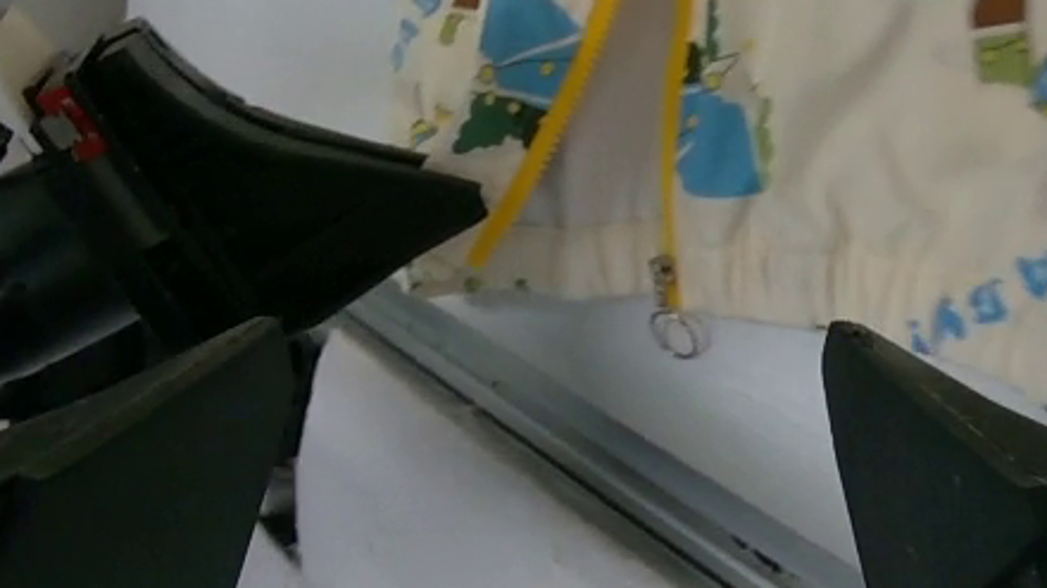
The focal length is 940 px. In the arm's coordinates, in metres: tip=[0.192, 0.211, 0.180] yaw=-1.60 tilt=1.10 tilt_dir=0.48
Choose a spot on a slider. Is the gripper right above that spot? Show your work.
Slider: at (665, 282)
Spot straight below the gripper: (957, 299)
Offset right in the picture ≈ -0.110 m
Offset up in the picture ≈ 0.002 m
Picture right, in the arm's axes = (cos(yaw), sin(yaw)) = (cos(-1.60), sin(-1.60)) = (-0.029, -1.000)
Picture up, in the arm's axes = (-sin(yaw), cos(yaw)) = (1.000, -0.029)
Move = offset right · picture right + offset up · picture up = -0.110 · (-0.029, -1.000) + 0.002 · (1.000, -0.029) = (0.005, 0.110) m
Goal = tip + move = (0.192, 0.211) + (0.005, 0.110) = (0.197, 0.321) m
Length of the move = √(0.005² + 0.110²) = 0.110 m
Lined up (within 0.02 m)? 0.110 ≥ 0.02, so no
